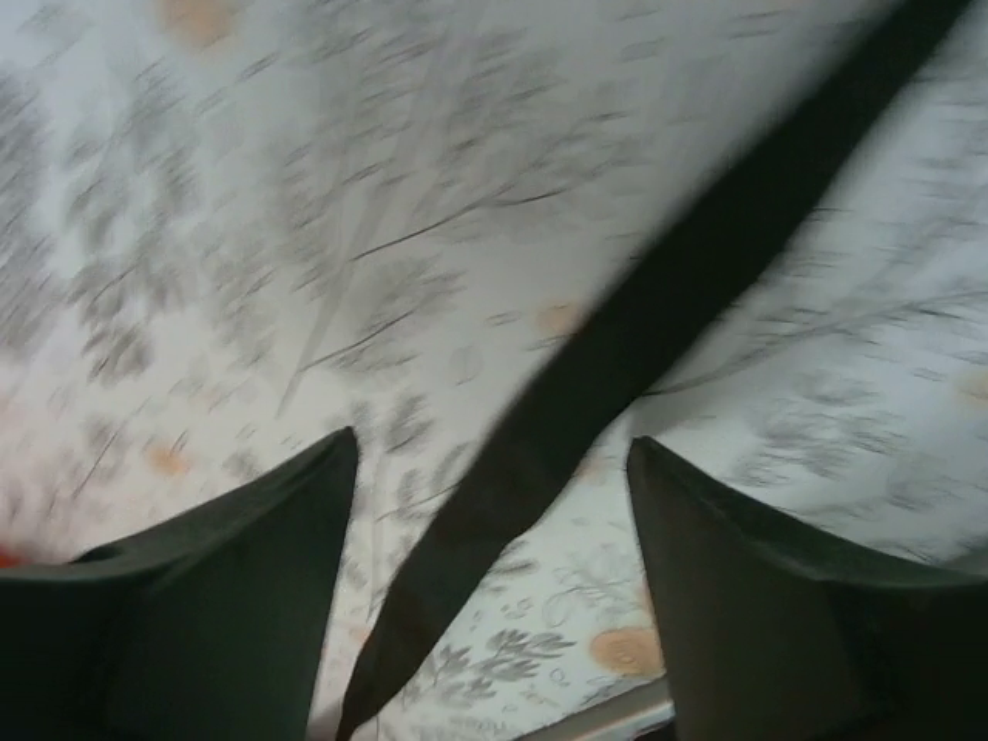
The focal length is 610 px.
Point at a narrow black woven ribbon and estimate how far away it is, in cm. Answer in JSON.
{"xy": [698, 266], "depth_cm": 12.4}
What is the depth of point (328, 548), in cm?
12.3
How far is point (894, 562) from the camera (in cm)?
7.4
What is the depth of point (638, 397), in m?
0.146
